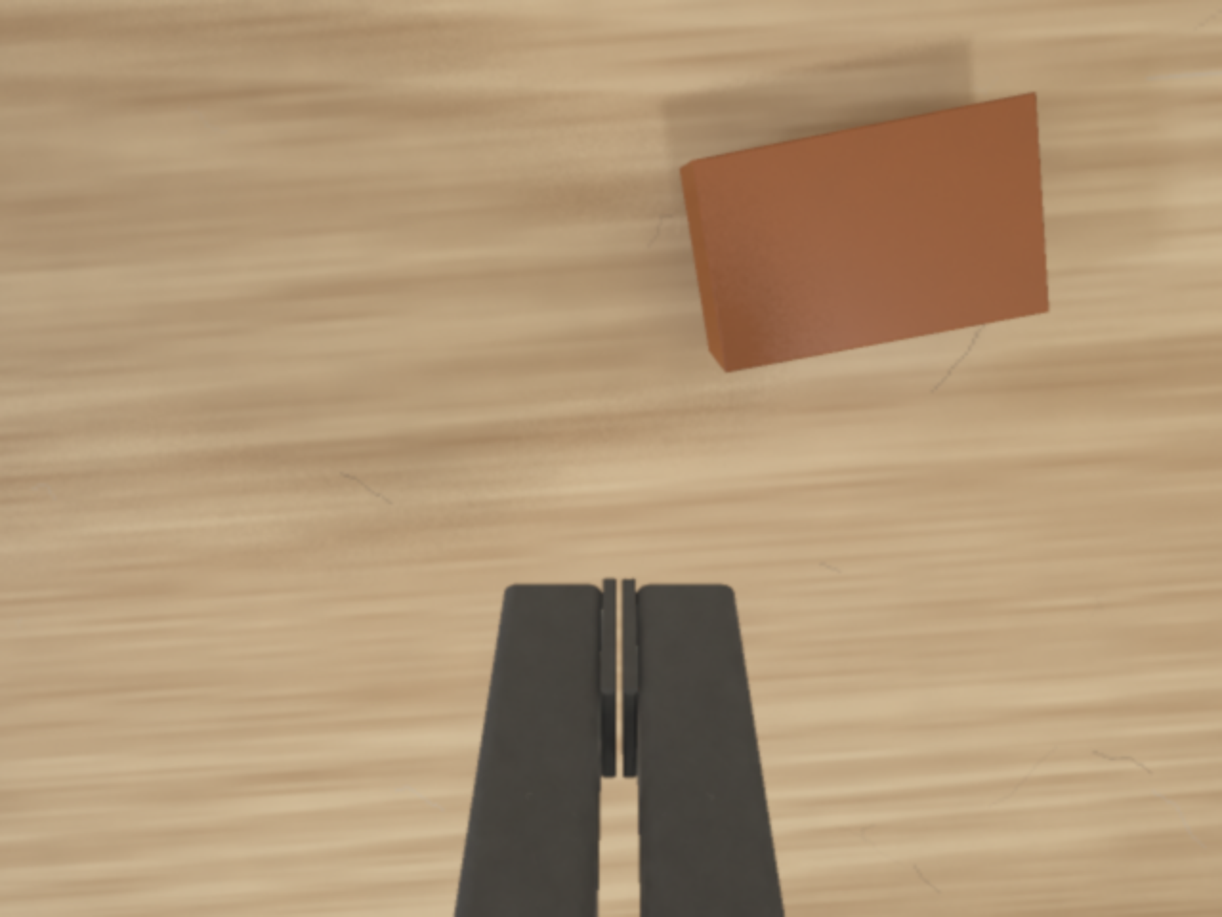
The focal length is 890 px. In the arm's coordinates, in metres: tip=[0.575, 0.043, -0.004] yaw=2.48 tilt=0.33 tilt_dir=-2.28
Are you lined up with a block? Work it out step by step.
Block: at (869, 234)
Going straight down, the gripper lands at: (614, 481)
Gap right in the picture ≈ 0.043 m
Gap up in the picture ≈ 0.052 m
Picture right, in the arm's axes = (cos(yaw), sin(yaw)) = (cos(2.48), sin(2.48)) = (-0.789, 0.614)
Picture up, in the arm's axes = (-sin(yaw), cos(yaw)) = (-0.614, -0.789)
Move = gap right × picture right + gap up × picture up = 0.043 × (-0.789, 0.614) + 0.052 × (-0.614, -0.789) = (-0.066, -0.015) m
Target = tip + move = (0.575, 0.043) + (-0.066, -0.015) = (0.509, 0.028) m
Length of the move = √((-0.066)² + (-0.015)²) = 0.068 m
Lined up (within 0.02 m)? 0.068 ≥ 0.02, so no
